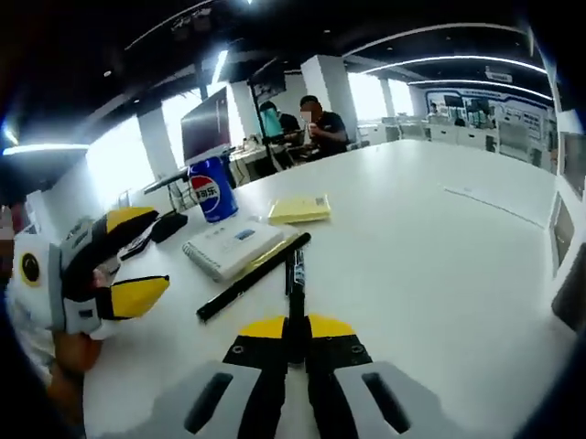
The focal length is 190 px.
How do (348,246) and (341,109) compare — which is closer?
(348,246)

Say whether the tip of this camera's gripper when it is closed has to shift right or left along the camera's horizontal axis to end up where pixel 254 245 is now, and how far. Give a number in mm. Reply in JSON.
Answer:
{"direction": "left", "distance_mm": 51}

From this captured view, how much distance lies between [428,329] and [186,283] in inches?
8.72

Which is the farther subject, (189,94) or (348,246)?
(189,94)

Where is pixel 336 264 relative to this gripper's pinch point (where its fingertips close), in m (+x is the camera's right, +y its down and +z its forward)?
(0.025, -0.021, 0.040)

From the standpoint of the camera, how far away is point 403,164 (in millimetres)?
419

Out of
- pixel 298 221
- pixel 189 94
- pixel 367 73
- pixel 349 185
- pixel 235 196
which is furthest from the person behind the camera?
pixel 367 73

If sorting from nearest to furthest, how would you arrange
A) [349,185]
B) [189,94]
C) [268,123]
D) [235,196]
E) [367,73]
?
[349,185] → [235,196] → [268,123] → [189,94] → [367,73]

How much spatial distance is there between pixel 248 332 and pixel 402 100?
5987mm

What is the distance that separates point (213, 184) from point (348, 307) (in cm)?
25.5

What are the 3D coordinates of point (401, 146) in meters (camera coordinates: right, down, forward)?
(0.425, -0.323, 0.651)

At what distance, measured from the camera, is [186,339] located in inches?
4.57

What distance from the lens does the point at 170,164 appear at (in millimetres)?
3190

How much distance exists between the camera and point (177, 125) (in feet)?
9.803

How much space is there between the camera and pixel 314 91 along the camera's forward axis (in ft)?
11.086

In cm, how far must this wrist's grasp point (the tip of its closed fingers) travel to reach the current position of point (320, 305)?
0.8

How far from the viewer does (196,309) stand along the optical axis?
0.144 metres

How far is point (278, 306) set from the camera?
13.8cm

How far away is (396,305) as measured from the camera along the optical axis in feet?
0.378

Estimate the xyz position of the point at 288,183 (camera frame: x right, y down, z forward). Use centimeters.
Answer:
(-1.6, -9.3, 41.0)

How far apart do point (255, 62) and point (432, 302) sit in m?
4.555

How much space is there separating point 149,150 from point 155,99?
3.600 ft

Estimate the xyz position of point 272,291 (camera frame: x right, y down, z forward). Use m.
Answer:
(-0.020, 0.054, 0.153)

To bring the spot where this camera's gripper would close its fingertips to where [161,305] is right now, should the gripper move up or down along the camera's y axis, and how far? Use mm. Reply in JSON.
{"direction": "down", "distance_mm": 26}

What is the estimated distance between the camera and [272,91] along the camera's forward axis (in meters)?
1.322

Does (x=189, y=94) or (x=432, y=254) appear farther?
(x=189, y=94)

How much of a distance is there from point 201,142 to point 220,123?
0.400ft
